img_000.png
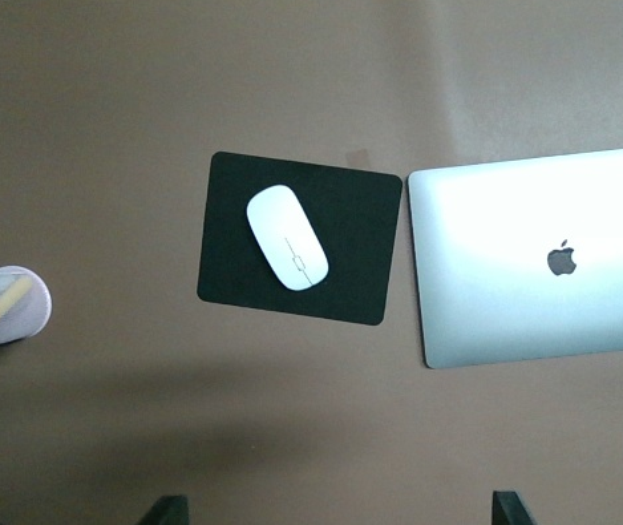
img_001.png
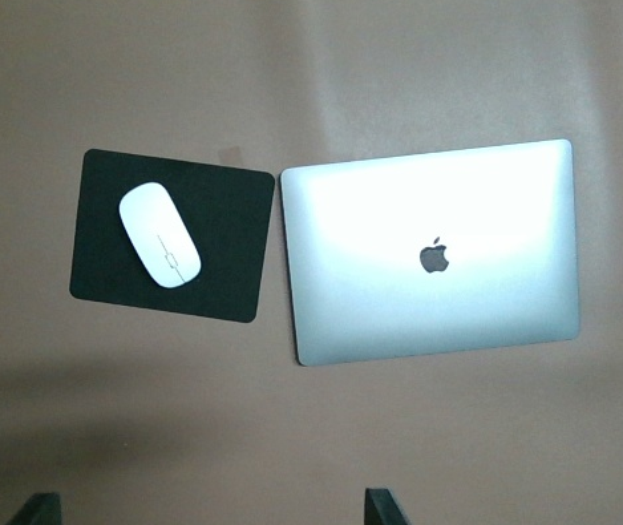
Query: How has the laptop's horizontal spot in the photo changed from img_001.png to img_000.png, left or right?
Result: Right
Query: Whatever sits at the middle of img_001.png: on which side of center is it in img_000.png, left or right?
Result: Right
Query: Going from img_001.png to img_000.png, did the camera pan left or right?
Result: Left
